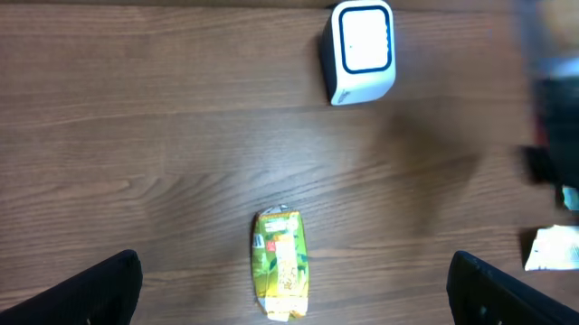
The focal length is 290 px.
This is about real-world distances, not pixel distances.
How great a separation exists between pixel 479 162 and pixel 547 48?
10.95 inches

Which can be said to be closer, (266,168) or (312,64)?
(266,168)

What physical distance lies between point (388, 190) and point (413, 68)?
211 mm

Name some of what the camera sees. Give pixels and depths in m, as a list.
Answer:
- scanner [363,50]: 0.390 m
- green-yellow packet [281,264]: 0.371 m

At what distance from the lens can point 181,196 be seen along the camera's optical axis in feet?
1.301

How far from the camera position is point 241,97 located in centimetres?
43.0

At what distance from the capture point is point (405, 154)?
1.513 ft

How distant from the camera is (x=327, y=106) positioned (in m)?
0.450

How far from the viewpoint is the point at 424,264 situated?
0.441m

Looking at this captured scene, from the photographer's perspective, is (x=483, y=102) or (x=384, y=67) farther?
(x=483, y=102)

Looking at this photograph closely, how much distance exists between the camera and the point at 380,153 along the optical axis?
17.89 inches

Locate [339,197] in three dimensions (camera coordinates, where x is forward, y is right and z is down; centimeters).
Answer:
(43.3, 7.1, 5.0)

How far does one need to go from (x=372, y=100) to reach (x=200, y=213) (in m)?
0.306

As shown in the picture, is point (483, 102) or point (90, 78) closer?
point (90, 78)

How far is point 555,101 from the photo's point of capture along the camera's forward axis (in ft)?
0.667

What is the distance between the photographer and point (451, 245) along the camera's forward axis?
1.485ft

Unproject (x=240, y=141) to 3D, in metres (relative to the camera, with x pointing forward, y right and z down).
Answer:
(0.421, -0.074, -0.032)

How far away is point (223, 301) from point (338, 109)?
0.319 m
